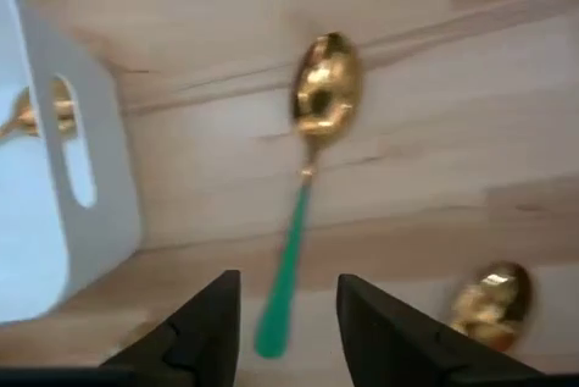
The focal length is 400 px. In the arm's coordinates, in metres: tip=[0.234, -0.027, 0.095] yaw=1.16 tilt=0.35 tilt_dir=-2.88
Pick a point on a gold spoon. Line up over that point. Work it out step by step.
Gold spoon: at (493, 303)
Where the gripper would land: (317, 238)
Offset right in the picture: about 0.089 m
Offset up in the picture: about -0.030 m
Picture right, in the arm's axes = (cos(yaw), sin(yaw)) = (cos(1.16), sin(1.16)) = (0.399, 0.917)
Picture up, in the arm's axes = (-sin(yaw), cos(yaw)) = (-0.917, 0.399)
Move = offset right * picture right + offset up * picture up = 0.089 * (0.399, 0.917) + (-0.030) * (-0.917, 0.399) = (0.063, 0.070) m
Goal = tip + move = (0.234, -0.027) + (0.063, 0.070) = (0.297, 0.043) m
Length of the move = sqrt(0.063^2 + 0.070^2) = 0.094 m
Lined up before the move (within 0.02 m)? 0.094 >= 0.02, so no
